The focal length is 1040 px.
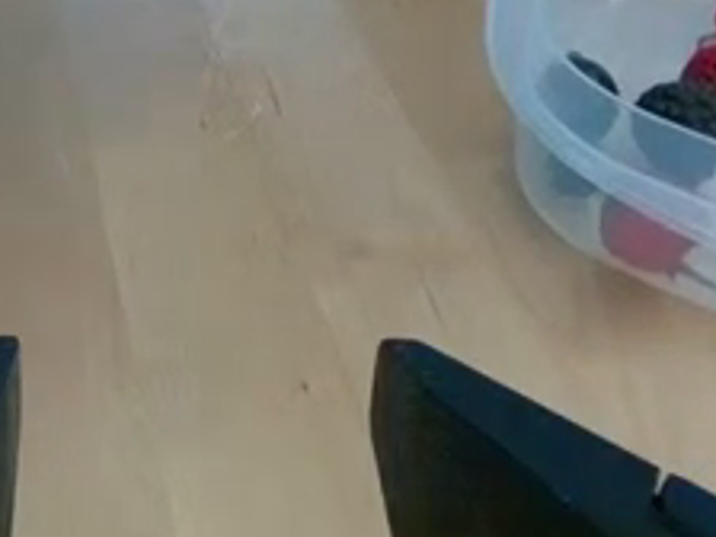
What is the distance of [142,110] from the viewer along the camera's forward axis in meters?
0.295

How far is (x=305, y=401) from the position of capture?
234 millimetres

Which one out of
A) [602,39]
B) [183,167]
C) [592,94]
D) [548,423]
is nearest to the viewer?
[548,423]

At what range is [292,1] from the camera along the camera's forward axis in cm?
34.6

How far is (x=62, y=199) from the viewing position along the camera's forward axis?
0.264 meters

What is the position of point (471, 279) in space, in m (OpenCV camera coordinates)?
(0.026, 0.002, 0.269)

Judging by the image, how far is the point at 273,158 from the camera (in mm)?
289

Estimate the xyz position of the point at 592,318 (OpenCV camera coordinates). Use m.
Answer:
(0.054, 0.011, 0.268)

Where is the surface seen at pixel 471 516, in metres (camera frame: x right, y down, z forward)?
(0.008, 0.020, 0.088)

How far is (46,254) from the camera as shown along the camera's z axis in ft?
0.818

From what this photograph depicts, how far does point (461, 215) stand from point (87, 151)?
0.333 ft

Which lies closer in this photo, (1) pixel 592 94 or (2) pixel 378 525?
(2) pixel 378 525

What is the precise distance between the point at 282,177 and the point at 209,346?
0.210ft

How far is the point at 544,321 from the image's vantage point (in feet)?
0.866

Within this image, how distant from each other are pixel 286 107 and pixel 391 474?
0.213m

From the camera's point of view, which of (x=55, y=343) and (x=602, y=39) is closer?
(x=55, y=343)

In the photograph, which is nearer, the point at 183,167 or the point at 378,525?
the point at 378,525

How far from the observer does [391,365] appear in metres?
0.105

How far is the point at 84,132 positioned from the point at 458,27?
13.2cm

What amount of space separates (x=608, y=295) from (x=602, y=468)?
0.196 meters

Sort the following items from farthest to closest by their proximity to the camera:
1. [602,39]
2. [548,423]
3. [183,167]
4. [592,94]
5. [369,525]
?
[602,39], [183,167], [592,94], [369,525], [548,423]

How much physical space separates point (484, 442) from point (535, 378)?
16.8 centimetres

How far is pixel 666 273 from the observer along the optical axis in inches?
10.39
